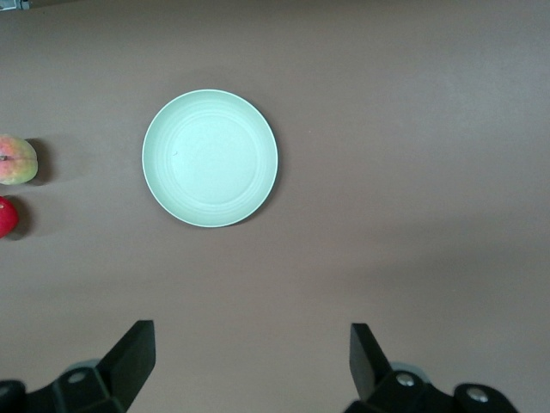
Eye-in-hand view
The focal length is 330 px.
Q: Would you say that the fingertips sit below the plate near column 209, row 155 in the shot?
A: Yes.
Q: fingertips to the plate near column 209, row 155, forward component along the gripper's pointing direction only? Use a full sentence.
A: Projected onto the approach axis, the distance from the fingertips to the plate near column 209, row 155 comes to 0.423 m.
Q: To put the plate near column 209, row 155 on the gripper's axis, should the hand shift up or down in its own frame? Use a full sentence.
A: To aim directly at the plate near column 209, row 155, the end effector must shift, in its own frame, up.
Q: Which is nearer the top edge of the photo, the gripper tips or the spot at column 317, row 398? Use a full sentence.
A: The gripper tips are nearer the top of the photo than the spot at column 317, row 398.
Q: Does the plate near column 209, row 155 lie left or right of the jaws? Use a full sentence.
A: The plate near column 209, row 155 is positioned to the gripper's left.
